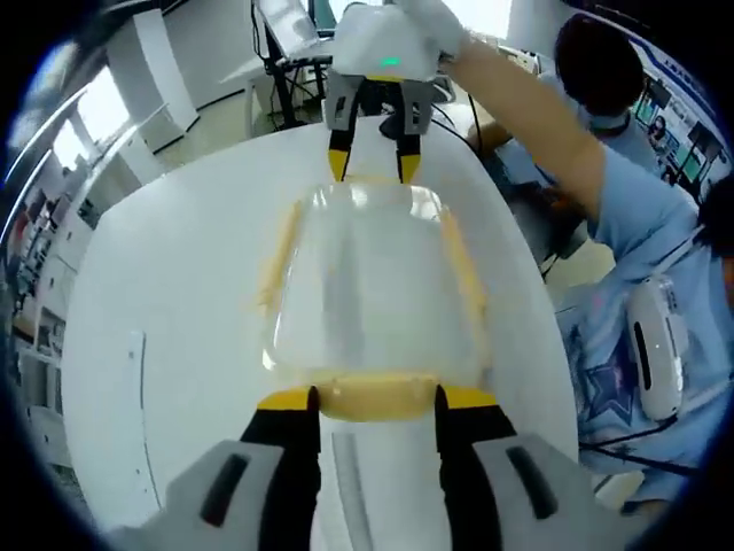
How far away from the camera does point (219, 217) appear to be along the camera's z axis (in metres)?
0.336

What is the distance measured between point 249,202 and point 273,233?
0.095 meters

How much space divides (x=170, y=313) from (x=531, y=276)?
499 millimetres

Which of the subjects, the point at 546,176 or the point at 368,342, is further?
the point at 546,176

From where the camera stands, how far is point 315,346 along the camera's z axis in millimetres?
230

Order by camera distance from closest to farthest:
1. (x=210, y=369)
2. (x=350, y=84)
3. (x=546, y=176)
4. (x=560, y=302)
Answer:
(x=350, y=84)
(x=210, y=369)
(x=560, y=302)
(x=546, y=176)

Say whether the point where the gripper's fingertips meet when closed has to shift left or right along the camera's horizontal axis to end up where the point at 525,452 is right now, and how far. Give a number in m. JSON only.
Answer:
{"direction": "right", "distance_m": 0.047}

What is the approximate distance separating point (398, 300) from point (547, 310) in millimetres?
186

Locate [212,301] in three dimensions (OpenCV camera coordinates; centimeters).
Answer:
(-21.0, 3.5, 26.6)

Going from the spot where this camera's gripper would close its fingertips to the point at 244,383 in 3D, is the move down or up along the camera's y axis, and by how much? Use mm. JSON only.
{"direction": "down", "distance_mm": 68}

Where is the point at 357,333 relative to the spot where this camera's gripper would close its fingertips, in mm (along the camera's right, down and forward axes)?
(-14, 8, 113)

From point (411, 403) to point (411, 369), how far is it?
0.105 m

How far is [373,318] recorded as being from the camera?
24.5 cm

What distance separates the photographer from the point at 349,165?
0.368m

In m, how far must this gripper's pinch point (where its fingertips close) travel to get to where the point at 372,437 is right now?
0.123

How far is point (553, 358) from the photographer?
209 mm

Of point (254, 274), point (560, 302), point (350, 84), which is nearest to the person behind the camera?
point (350, 84)

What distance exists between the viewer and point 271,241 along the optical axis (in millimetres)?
303

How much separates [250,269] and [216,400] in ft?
0.560

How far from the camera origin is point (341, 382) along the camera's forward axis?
0.380 ft

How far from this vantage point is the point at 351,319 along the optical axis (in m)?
0.245

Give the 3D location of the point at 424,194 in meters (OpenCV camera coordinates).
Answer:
(0.066, -0.102, 0.293)

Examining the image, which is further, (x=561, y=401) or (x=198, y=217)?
(x=198, y=217)

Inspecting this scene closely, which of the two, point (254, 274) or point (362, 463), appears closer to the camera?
point (362, 463)

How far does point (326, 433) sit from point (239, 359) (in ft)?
0.411

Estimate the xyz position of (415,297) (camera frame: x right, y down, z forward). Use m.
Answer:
(0.044, 0.024, 0.249)

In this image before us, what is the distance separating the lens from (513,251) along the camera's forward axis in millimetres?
276
